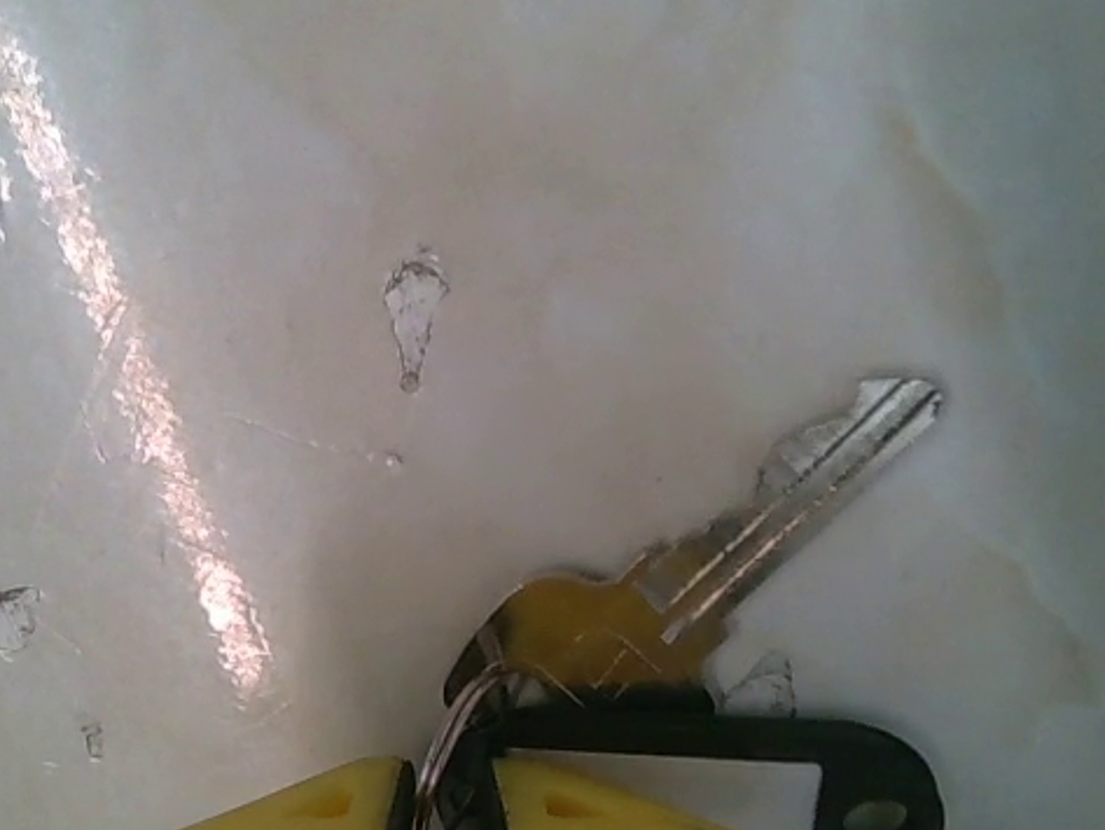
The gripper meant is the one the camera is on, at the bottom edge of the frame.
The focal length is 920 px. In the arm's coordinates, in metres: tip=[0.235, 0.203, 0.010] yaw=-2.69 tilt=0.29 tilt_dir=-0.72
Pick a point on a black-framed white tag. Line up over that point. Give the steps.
Black-framed white tag: at (737, 754)
Spot straight below the gripper: (451, 797)
Error right in the picture: about 0.029 m
Error up in the picture: about 0.007 m
Picture right, in the arm's axes = (cos(yaw), sin(yaw)) = (cos(-2.69), sin(-2.69)) = (-0.900, -0.436)
Picture up, in the arm's axes = (-sin(yaw), cos(yaw)) = (0.436, -0.900)
Move = error right * picture right + error up * picture up = 0.029 * (-0.900, -0.436) + 0.007 * (0.436, -0.900) = (-0.023, -0.019) m
Goal = tip + move = (0.235, 0.203) + (-0.023, -0.019) = (0.212, 0.184) m
Distance to move = sqrt((-0.023)^2 + (-0.019)^2) = 0.030 m
Lined up before the move (within 0.02 m)? 0.030 >= 0.02, so no
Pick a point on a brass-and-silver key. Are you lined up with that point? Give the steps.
Brass-and-silver key: at (725, 552)
Spot straight below the gripper: (451, 797)
Error right in the picture: about 0.027 m
Error up in the picture: about 0.027 m
Picture right, in the arm's axes = (cos(yaw), sin(yaw)) = (cos(-2.69), sin(-2.69)) = (-0.900, -0.436)
Picture up, in the arm's axes = (-sin(yaw), cos(yaw)) = (0.436, -0.900)
Move = error right * picture right + error up * picture up = 0.027 * (-0.900, -0.436) + 0.027 * (0.436, -0.900) = (-0.013, -0.036) m
Goal = tip + move = (0.235, 0.203) + (-0.013, -0.036) = (0.222, 0.167) m
Distance to move = sqrt((-0.013)^2 + (-0.036)^2) = 0.038 m
Lined up (within 0.02 m)? 0.038 >= 0.02, so no
